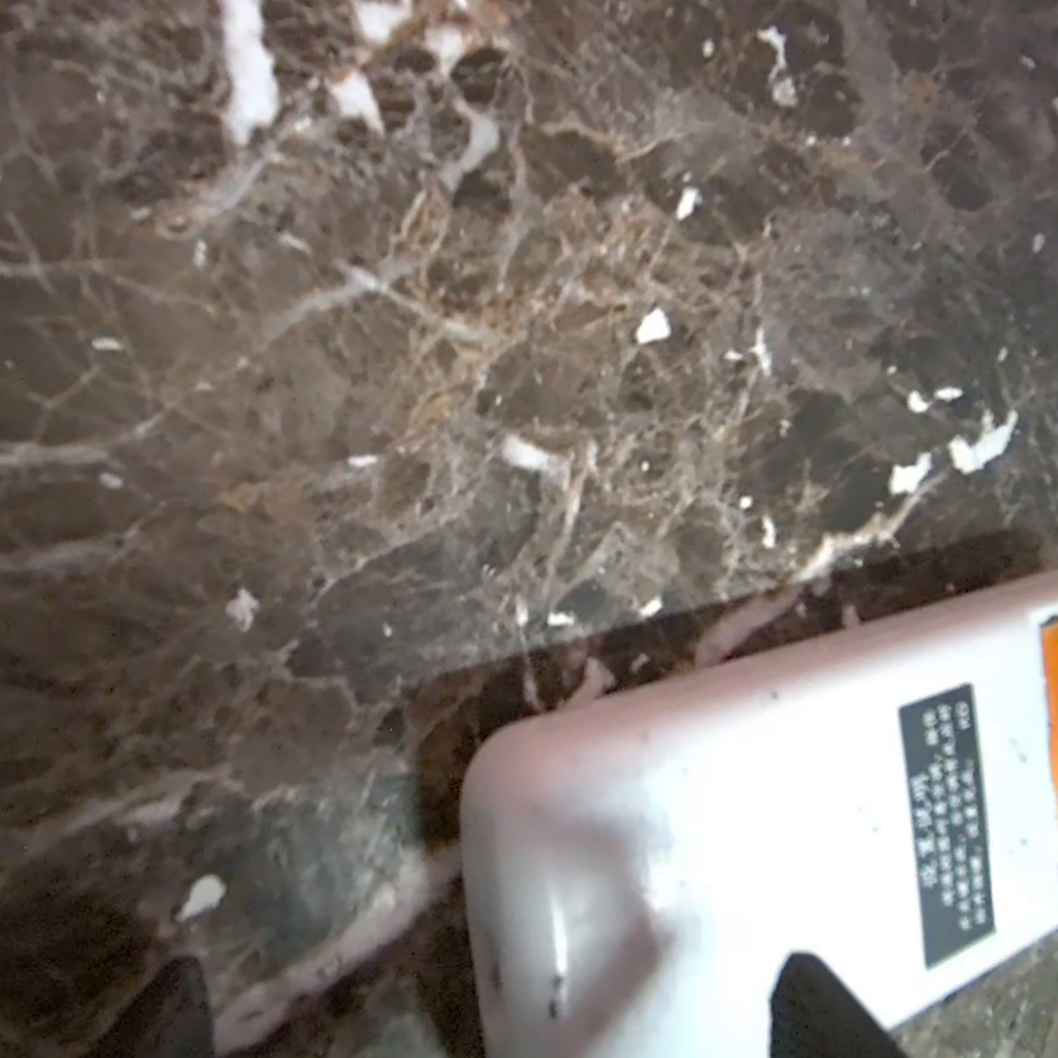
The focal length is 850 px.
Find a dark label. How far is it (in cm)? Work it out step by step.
Position in the image: (942, 743)
Opposite edges: (935, 696), (962, 949)
Span in the image = √((962 − 935)² + (949 − 696)²) = 254 px
Actual span ≈ 3.7 cm
Distance from the camera = focal length × actual span ÷ span in the image = 850 × 3.7 ÷ 254 = 12.4 cm
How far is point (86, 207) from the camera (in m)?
0.10
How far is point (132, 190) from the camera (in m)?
0.10
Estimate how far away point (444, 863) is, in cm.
11.3
